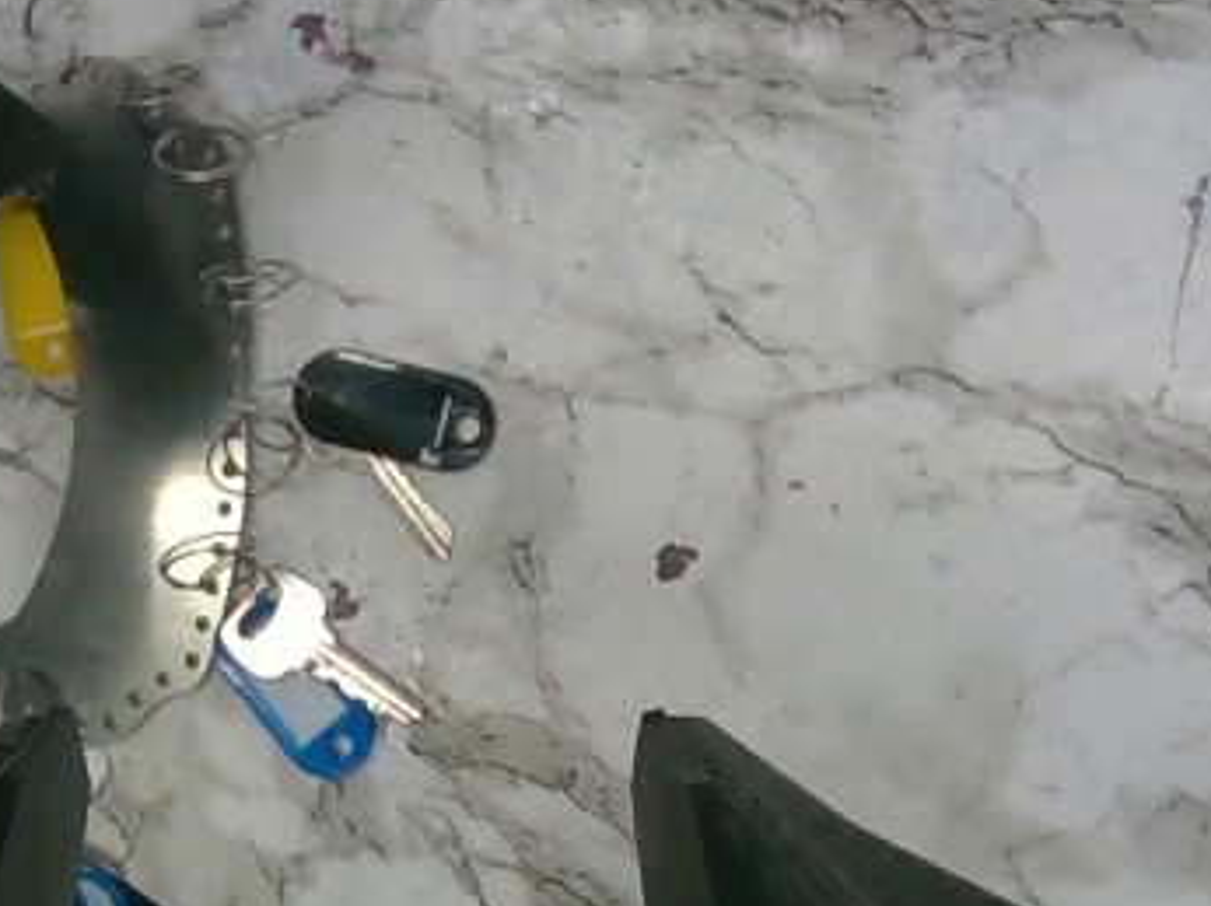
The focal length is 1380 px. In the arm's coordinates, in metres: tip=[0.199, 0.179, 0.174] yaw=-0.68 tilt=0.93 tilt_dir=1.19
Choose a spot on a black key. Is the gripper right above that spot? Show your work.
Black key: at (369, 404)
Going straight down, the gripper lands at: (660, 661)
Error right in the image ≈ -0.065 m
Error up in the image ≈ 0.060 m
Image right, in the arm's axes = (cos(yaw), sin(yaw)) = (cos(-0.68), sin(-0.68)) = (0.778, -0.629)
Image up, in the arm's axes = (-sin(yaw), cos(yaw)) = (0.629, 0.778)
Move = error right × image right + error up × image up = -0.065 × (0.778, -0.629) + 0.060 × (0.629, 0.778) = (-0.013, 0.088) m
New position = tip + move = (0.199, 0.179) + (-0.013, 0.088) = (0.186, 0.267) m
Length of the move = √((-0.013)² + 0.088²) = 0.089 m
Lined up (within 0.02 m)? 0.089 ≥ 0.02, so no
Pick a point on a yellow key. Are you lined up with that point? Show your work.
Yellow key: at (33, 306)
Going straight down, the gripper lands at: (660, 661)
Error right in the image ≈ -0.158 m
Error up in the image ≈ 0.090 m
Image right, in the arm's axes = (cos(yaw), sin(yaw)) = (cos(-0.68), sin(-0.68)) = (0.778, -0.629)
Image up, in the arm's axes = (-sin(yaw), cos(yaw)) = (0.629, 0.778)
Move = error right × image right + error up × image up = -0.158 × (0.778, -0.629) + 0.090 × (0.629, 0.778) = (-0.066, 0.169) m
New position = tip + move = (0.199, 0.179) + (-0.066, 0.169) = (0.133, 0.348) m
Length of the move = √((-0.066)² + 0.169²) = 0.181 m
Lined up (within 0.02 m)? 0.181 ≥ 0.02, so no
